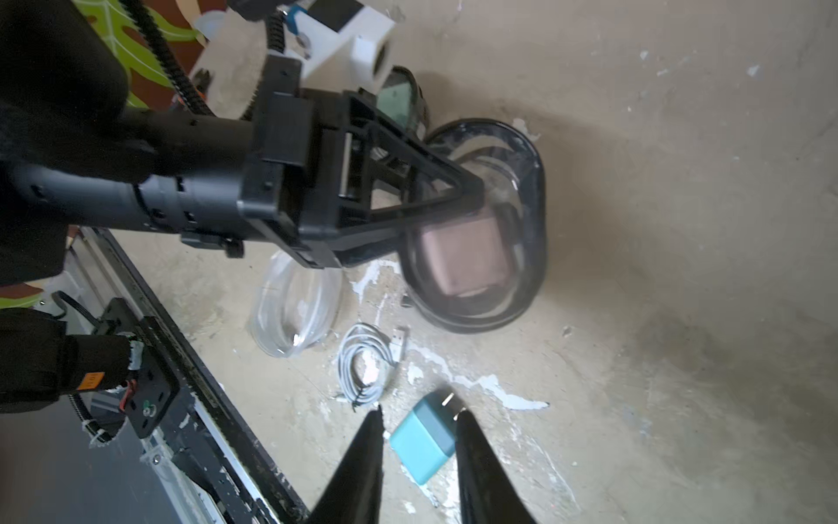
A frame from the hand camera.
Q1. I need the width of the teal square plug block seen at 424,446. Give it in cm. Just the number.
A1. 4.9

Q2. How far off is the teal square plug block seen at 424,446 from whoever took this picture? Give it in cm. Just the number.
A2. 21.8

Q3. The small orange tag and the dusty pink square plug block seen at 462,259: which is further from the camera?
A3. small orange tag

